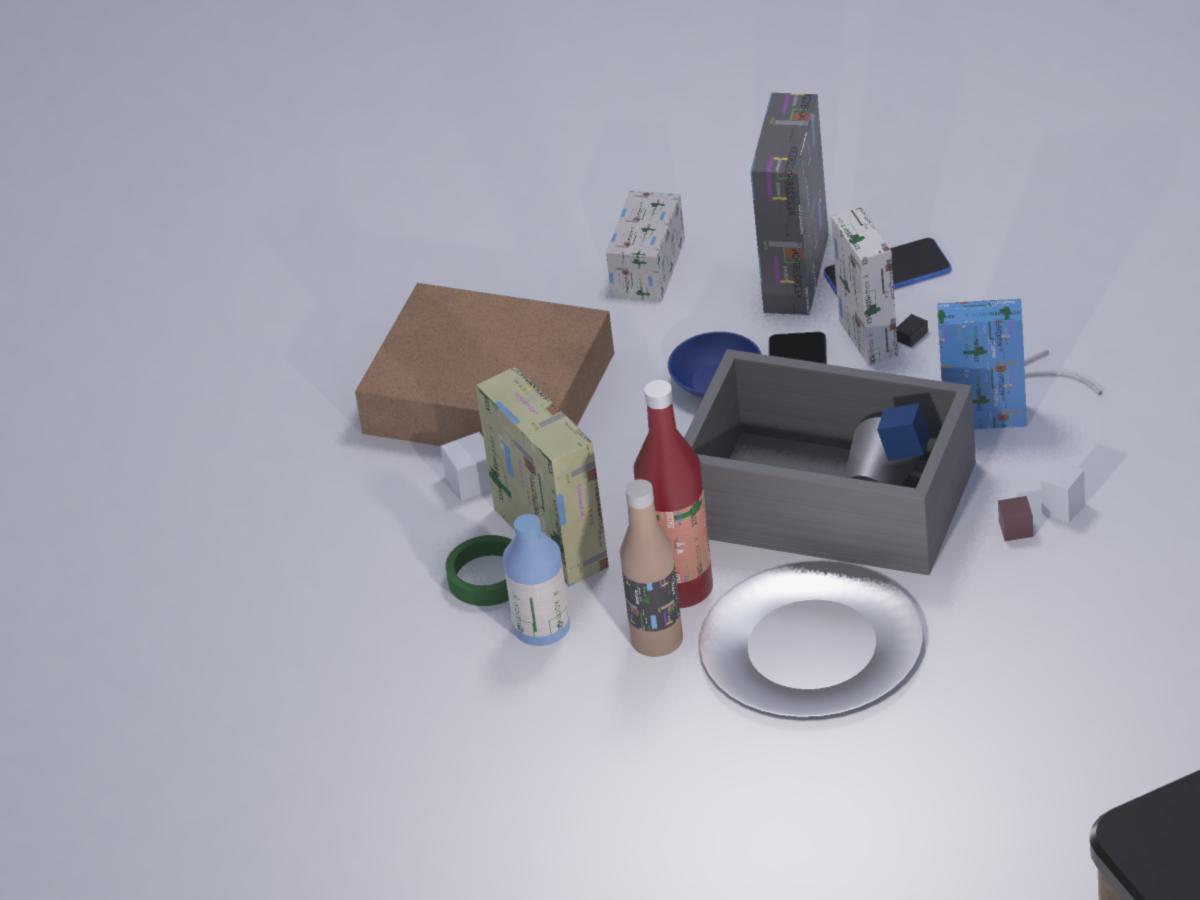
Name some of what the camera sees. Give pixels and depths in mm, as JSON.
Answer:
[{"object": "plate", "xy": [811, 638], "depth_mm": 4995}, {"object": "box", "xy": [986, 358], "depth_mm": 5167}]

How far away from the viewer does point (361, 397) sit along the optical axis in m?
5.300

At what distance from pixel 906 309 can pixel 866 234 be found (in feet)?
0.591

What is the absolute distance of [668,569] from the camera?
4928 millimetres

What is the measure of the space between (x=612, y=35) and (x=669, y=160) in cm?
29.3

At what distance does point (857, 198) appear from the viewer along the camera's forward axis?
5.595m

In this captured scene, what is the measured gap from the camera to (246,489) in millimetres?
5287

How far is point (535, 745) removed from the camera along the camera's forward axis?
491.4cm

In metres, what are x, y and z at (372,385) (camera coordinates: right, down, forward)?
(-0.274, -0.078, 5.302)

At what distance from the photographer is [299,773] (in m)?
4.917

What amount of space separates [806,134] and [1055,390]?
0.433 m

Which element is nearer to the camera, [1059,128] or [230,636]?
[230,636]

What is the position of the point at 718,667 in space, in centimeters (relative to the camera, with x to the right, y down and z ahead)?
(13.4, 24.5, 496.1)

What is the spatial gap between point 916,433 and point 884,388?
0.350 ft

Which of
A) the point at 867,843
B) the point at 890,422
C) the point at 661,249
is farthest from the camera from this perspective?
the point at 661,249

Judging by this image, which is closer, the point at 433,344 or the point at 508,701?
the point at 508,701

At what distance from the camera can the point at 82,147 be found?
5.835 m

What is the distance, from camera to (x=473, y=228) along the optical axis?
18.452 ft
